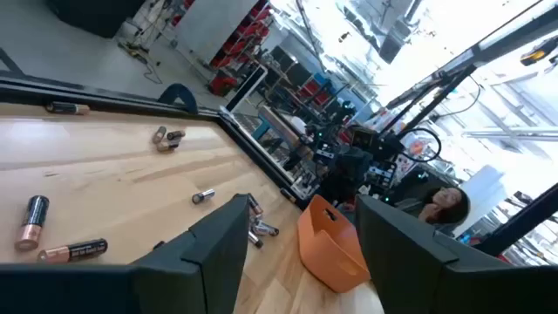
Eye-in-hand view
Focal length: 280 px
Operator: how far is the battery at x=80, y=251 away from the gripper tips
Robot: 22.4 cm
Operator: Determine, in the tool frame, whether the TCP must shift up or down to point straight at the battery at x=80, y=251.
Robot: down
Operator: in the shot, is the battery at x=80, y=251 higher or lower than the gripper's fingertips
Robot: lower
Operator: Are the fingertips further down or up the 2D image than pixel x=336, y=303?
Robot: up
